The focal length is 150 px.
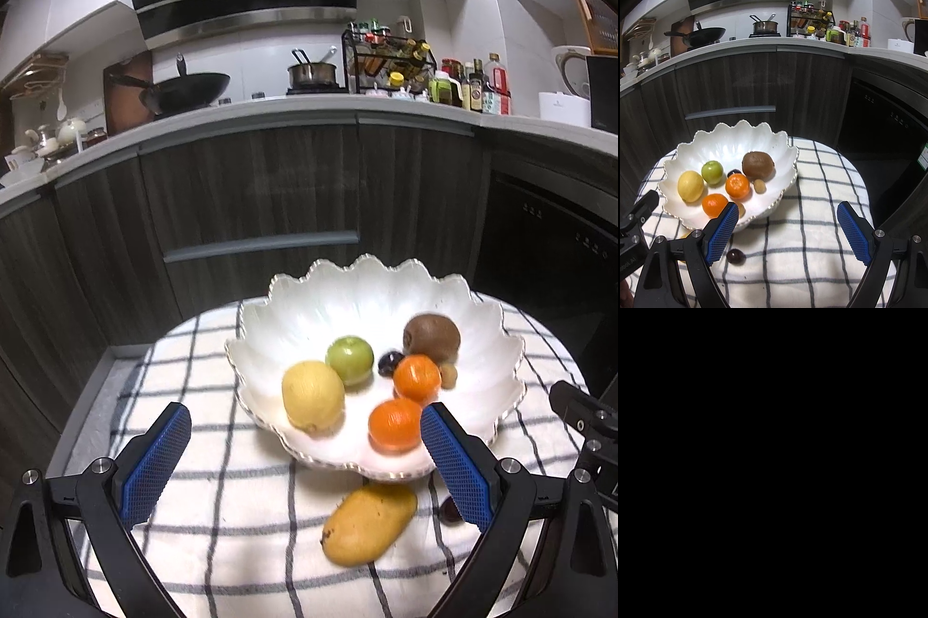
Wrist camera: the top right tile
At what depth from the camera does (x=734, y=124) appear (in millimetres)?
853

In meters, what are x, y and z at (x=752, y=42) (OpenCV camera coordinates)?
(-0.116, -0.542, 0.549)

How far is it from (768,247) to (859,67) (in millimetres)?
785

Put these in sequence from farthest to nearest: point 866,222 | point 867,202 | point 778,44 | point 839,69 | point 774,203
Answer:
point 839,69
point 778,44
point 867,202
point 774,203
point 866,222

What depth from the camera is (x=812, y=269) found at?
160 mm

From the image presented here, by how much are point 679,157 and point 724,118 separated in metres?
0.58

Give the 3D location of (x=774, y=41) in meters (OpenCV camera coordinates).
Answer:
(-0.012, -0.545, 0.549)

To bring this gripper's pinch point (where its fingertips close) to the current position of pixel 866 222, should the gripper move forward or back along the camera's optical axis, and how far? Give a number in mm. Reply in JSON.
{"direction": "back", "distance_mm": 54}

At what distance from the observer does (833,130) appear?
881 millimetres

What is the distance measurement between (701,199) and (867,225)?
285mm

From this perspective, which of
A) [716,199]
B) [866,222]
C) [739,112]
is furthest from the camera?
[739,112]

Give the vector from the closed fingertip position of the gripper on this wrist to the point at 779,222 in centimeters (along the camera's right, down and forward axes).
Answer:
(-0.5, 7.2, 10.4)

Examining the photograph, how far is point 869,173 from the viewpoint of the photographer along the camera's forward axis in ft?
1.81

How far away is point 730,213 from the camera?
0.10 meters

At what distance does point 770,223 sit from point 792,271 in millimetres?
92

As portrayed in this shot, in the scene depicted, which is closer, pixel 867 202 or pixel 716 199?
pixel 716 199

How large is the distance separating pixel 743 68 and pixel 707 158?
55.0cm

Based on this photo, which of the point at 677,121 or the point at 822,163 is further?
the point at 677,121

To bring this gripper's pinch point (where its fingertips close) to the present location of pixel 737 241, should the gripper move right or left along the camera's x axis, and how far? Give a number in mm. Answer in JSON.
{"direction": "left", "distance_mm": 77}

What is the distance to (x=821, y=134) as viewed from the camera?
2.956 ft

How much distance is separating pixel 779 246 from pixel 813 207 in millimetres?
98

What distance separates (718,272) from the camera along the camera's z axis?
0.513ft

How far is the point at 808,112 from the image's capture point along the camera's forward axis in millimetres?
811

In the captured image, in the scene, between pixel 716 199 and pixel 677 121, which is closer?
pixel 716 199

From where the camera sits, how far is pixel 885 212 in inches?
16.13

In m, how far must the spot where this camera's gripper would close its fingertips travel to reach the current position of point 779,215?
0.13

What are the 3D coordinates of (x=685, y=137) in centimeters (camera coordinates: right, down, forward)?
(-63.8, -12.6, 90.1)
